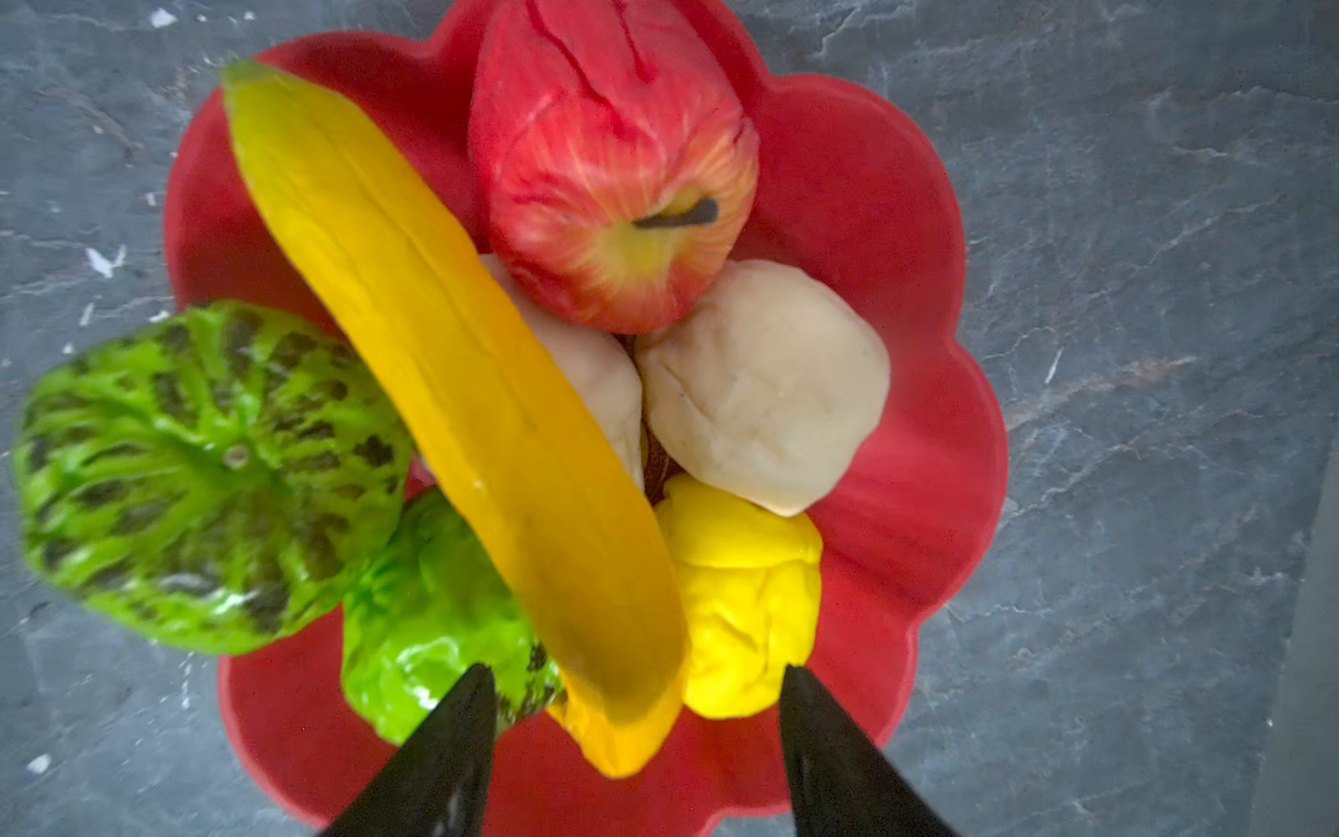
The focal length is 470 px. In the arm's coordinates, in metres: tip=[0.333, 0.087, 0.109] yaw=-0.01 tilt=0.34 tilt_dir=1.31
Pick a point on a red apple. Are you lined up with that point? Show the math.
Red apple: at (609, 159)
Going straight down, the gripper lands at: (635, 686)
Gap right in the image ≈ -0.004 m
Gap up in the image ≈ 0.096 m
Image right, in the arm's axes = (cos(yaw), sin(yaw)) = (cos(-0.01), sin(-0.01)) = (1.000, -0.010)
Image up, in the arm's axes = (-sin(yaw), cos(yaw)) = (0.010, 1.000)
Move = gap right × image right + gap up × image up = -0.004 × (1.000, -0.010) + 0.096 × (0.010, 1.000) = (-0.003, 0.096) m
Goal = tip + move = (0.333, 0.087) + (-0.003, 0.096) = (0.330, 0.183) m
Distance to move = √((-0.003)² + 0.096²) = 0.096 m
Lined up (within 0.02 m)? 0.096 ≥ 0.02, so no
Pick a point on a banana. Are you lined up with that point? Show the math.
Banana: at (448, 377)
Going straight down, the gripper lands at: (635, 686)
Gap right in the image ≈ -0.033 m
Gap up in the image ≈ 0.059 m
Image right, in the arm's axes = (cos(yaw), sin(yaw)) = (cos(-0.01), sin(-0.01)) = (1.000, -0.010)
Image up, in the arm's axes = (-sin(yaw), cos(yaw)) = (0.010, 1.000)
Move = gap right × image right + gap up × image up = -0.033 × (1.000, -0.010) + 0.059 × (0.010, 1.000) = (-0.032, 0.059) m
Goal = tip + move = (0.333, 0.087) + (-0.032, 0.059) = (0.301, 0.146) m
Distance to move = √((-0.032)² + 0.059²) = 0.067 m
Lined up (within 0.02 m)? 0.067 ≥ 0.02, so no
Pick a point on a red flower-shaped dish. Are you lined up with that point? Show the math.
Red flower-shaped dish: at (905, 290)
Going straight down, the gripper lands at: (635, 686)
Gap right in the image ≈ 0.090 m
Gap up in the image ≈ 0.080 m
Image right, in the arm's axes = (cos(yaw), sin(yaw)) = (cos(-0.01), sin(-0.01)) = (1.000, -0.010)
Image up, in the arm's axes = (-sin(yaw), cos(yaw)) = (0.010, 1.000)
Move = gap right × image right + gap up × image up = 0.090 × (1.000, -0.010) + 0.080 × (0.010, 1.000) = (0.091, 0.079) m
Goal = tip + move = (0.333, 0.087) + (0.091, 0.079) = (0.424, 0.166) m
Distance to move = √(0.091² + 0.079²) = 0.121 m
Lined up (within 0.02 m)? 0.121 ≥ 0.02, so no
